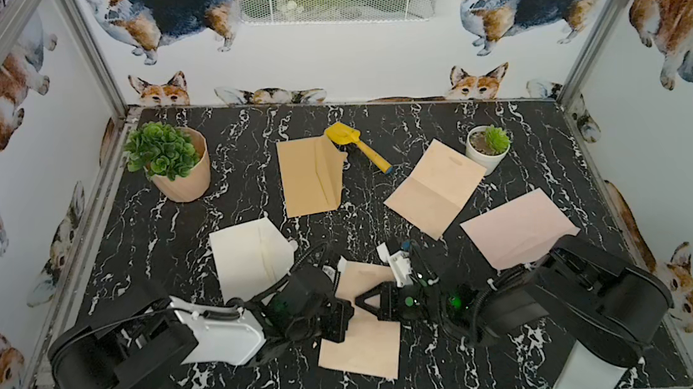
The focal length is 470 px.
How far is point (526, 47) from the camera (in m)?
1.152
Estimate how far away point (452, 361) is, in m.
0.836
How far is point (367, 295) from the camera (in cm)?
87.7
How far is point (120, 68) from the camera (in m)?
1.173
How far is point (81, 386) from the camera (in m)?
0.442
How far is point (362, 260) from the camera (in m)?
0.959
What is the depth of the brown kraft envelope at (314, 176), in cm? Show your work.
Real size ≈ 14.8 cm
Endpoints: (282, 180), (345, 171)
Size in the image = √((345 - 282)² + (180 - 171)²) = 64 px
Distance from the camera = focal length × real size / size in the image = 470 × 14.8 / 64 = 108.7 cm
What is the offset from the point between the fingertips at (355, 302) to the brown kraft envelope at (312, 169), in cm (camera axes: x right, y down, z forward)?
-8.8, -24.5, 20.5
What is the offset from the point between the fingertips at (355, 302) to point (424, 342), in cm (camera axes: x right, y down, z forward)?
12.4, 6.0, -4.1
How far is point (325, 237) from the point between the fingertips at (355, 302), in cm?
15.2
